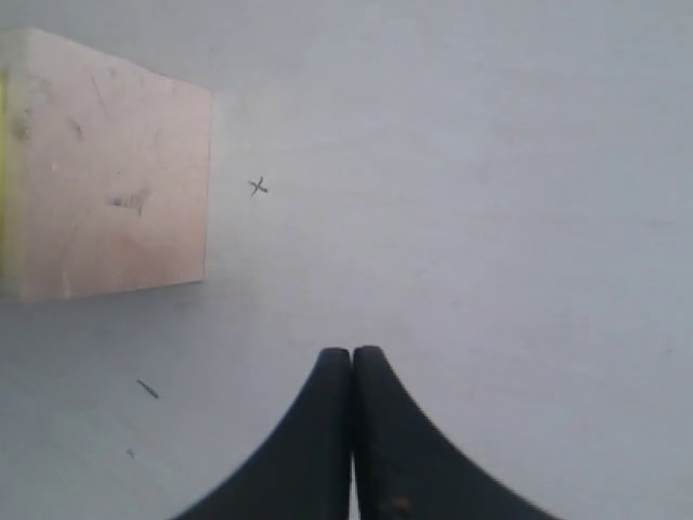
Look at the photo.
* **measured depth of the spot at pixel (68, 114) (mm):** 164
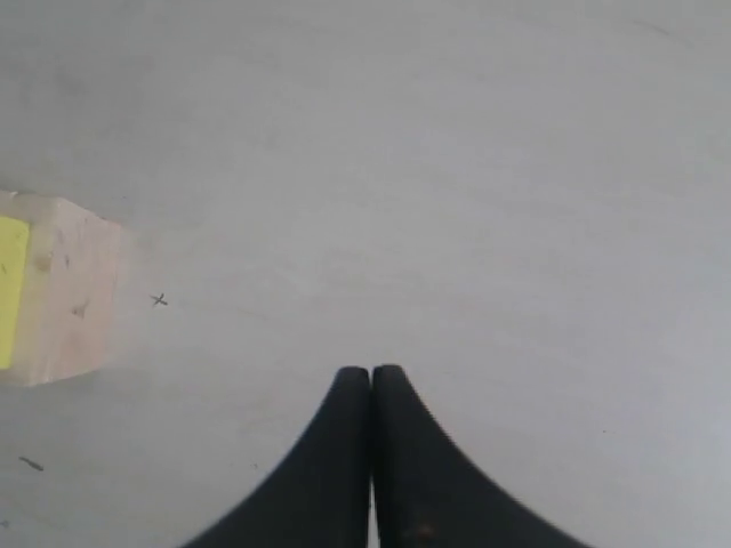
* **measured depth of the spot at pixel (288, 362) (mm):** 316
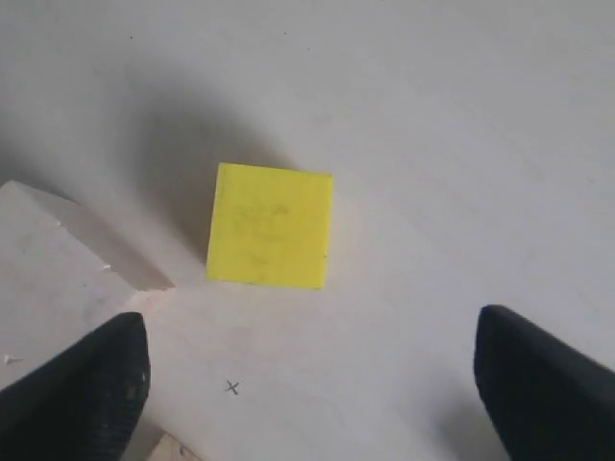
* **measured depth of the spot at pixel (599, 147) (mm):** 320
